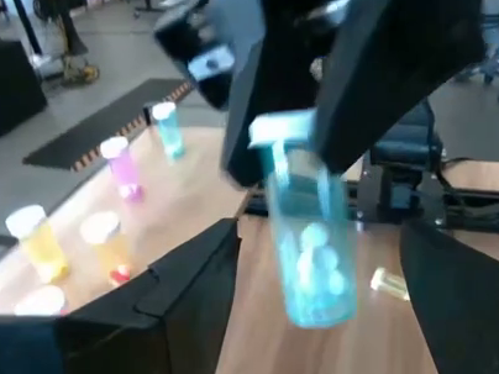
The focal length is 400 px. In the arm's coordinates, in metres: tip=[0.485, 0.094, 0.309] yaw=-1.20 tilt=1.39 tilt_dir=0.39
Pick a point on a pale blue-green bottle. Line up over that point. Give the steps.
Pale blue-green bottle: pixel (306, 247)
Where the gripper would land: (327, 239)
Gap right in the image ≈ -0.006 m
Gap up in the image ≈ -0.003 m
Image right, in the arm's axes = (cos(yaw), sin(yaw)) = (cos(-1.20), sin(-1.20)) = (0.362, -0.932)
Image up, in the arm's axes = (-sin(yaw), cos(yaw)) = (0.932, 0.362)
Move = gap right * image right + gap up * image up = -0.006 * (0.362, -0.932) + (-0.003) * (0.932, 0.362) = (-0.005, 0.005) m
Goal = tip + move = (0.485, 0.094) + (-0.005, 0.005) = (0.480, 0.099) m
Length of the move = sqrt((-0.005)^2 + 0.005^2) = 0.007 m
Lined up to begin with (within 0.02 m)? 0.007 < 0.02, so yes
